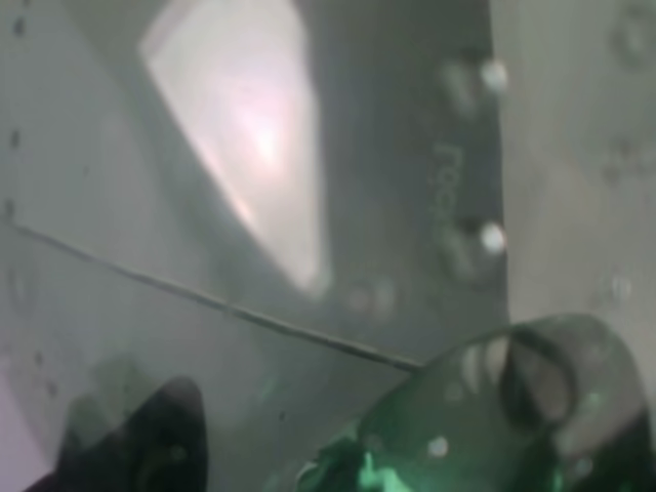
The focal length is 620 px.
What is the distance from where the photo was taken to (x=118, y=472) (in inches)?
3.46

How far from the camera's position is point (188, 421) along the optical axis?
109mm

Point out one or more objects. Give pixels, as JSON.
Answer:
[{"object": "green bottle", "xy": [492, 410]}]

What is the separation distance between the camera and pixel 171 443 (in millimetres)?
99

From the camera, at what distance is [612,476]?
84mm

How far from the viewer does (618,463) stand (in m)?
0.087

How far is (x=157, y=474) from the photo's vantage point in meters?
0.093

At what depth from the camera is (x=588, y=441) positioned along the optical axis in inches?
3.66

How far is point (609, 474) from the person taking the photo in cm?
8.4
